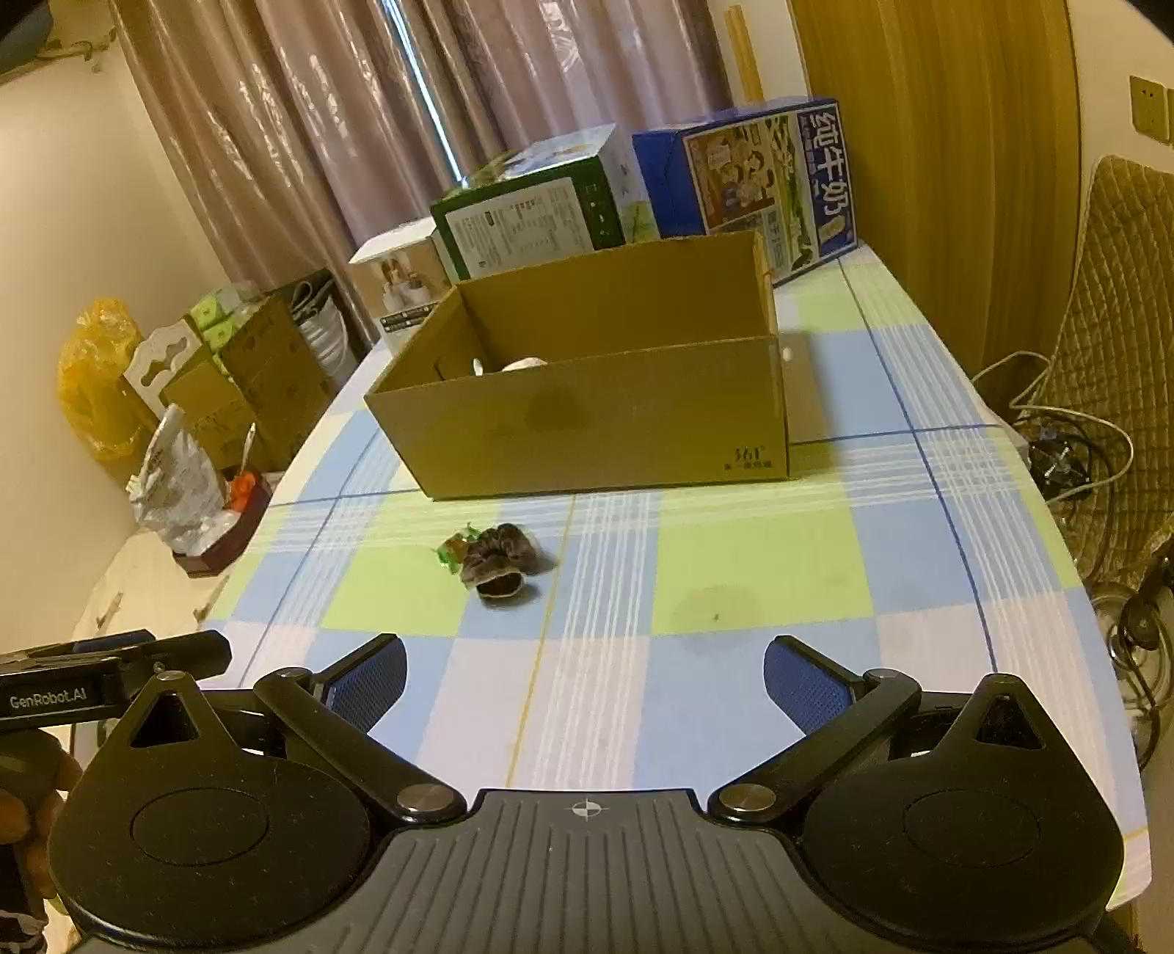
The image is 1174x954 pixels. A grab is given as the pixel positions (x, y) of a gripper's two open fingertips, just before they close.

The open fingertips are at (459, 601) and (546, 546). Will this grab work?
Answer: Yes

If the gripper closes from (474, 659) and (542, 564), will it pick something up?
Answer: No

